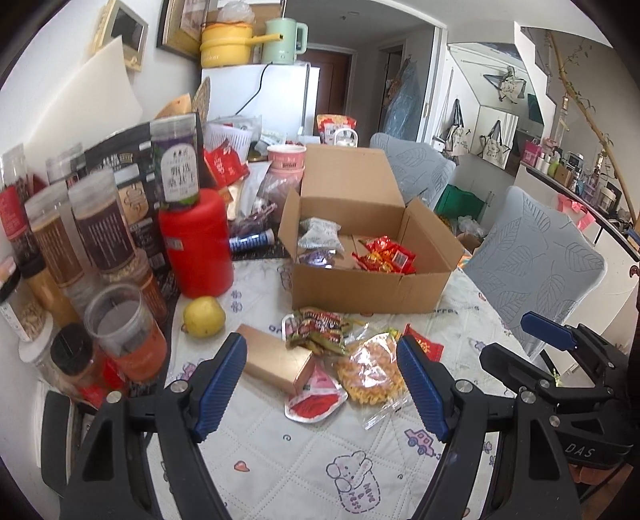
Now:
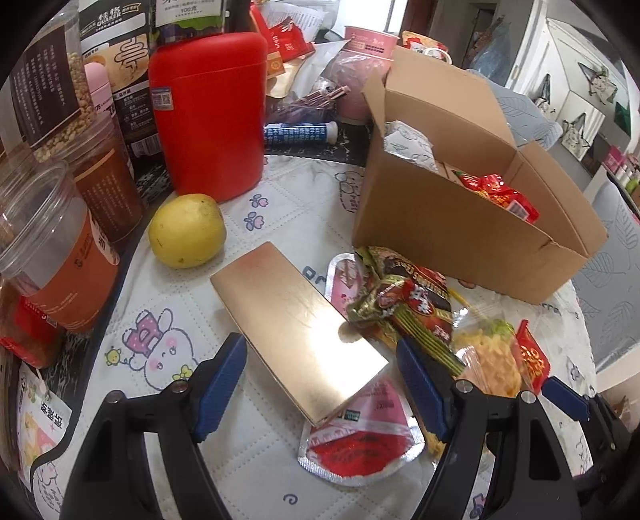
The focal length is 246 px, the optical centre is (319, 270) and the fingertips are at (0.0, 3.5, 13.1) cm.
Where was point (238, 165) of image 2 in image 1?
[221, 276]
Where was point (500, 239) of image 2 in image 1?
[370, 287]
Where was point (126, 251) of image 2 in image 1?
[166, 332]
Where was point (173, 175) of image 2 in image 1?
[181, 285]
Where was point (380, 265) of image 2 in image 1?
[303, 317]
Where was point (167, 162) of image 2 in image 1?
[177, 277]
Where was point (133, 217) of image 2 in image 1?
[165, 311]
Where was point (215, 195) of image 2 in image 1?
[211, 294]
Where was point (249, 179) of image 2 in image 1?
[228, 282]
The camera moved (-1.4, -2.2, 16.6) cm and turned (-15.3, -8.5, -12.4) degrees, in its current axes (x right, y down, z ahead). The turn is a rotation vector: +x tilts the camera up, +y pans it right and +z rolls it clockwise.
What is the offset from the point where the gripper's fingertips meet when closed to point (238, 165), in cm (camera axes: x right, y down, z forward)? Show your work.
In image 1: (221, 276)
Lens distortion: large, but it has little effect on this depth
Corrected for the turn = (221, 276) rotated by (15.3, 8.5, 12.4) degrees = (266, 193)
Parallax in x = 266 - 238 = 28 px
Pixels from centre = 266 - 319 = -53 px
Depth = (focal length × move right - pixels from centre × move ahead) / parallax = (246 × (-1.4) - (-53) × 16.6) / 28 = (-344.4 - (-879.8)) / 28 = 535.4 / 28 = 19.1 cm
Right of the camera ≈ -7.0 cm
Down from the camera ≈ -9.1 cm
From the fingertips = (right, down, depth) - fingertips = (-7.0, -9.1, 19.1) - (0.0, 3.5, 13.1) = (-7.0, -12.6, 6.0) cm
Between the fingers? no
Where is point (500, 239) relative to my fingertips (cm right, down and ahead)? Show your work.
In image 1: (370, 287)
Lens distortion: too large to triangulate
Estimated depth ≈ 14.1 cm
Right of the camera ≈ 13.1 cm
Down from the camera ≈ -2.2 cm
From the fingertips = (right, down, depth) - fingertips = (13.1, -2.2, 14.1) - (0.0, 3.5, 13.1) = (13.1, -5.7, 1.0) cm
Between the fingers? no
